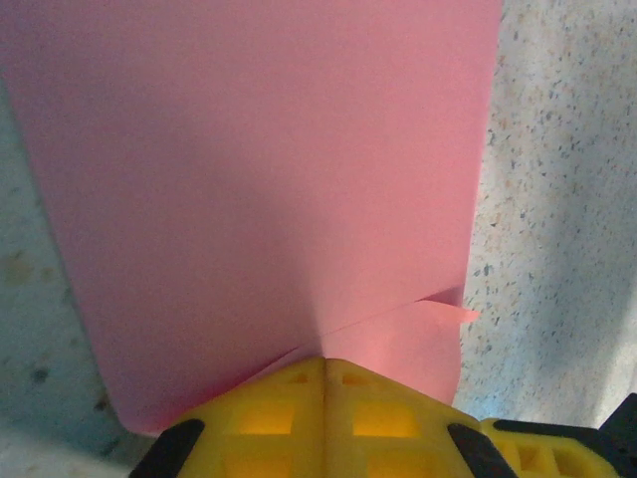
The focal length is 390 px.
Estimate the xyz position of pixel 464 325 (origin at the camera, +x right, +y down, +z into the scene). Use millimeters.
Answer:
(51, 30, 135)

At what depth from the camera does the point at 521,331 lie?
0.555ft

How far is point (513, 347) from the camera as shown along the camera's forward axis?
168 millimetres

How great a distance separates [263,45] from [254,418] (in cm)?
6.6

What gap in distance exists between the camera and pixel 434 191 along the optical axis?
0.105 meters

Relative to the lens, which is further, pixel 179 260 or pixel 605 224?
pixel 605 224

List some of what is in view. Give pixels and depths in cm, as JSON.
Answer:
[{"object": "paper", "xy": [259, 168], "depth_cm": 7.0}]

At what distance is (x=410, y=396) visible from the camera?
71 mm

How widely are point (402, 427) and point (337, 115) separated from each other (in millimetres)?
61

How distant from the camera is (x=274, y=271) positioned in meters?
0.078

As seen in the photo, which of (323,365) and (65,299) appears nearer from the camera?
(65,299)

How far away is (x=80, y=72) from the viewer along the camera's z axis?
0.165ft

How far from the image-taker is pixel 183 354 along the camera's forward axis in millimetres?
70

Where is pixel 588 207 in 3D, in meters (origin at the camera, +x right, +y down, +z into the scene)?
(0.128, -0.015, 0.182)

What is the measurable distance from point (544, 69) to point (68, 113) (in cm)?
13.5

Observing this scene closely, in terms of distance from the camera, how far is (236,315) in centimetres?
7.5

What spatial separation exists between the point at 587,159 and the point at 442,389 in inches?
4.64

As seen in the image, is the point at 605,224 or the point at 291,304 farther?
the point at 605,224
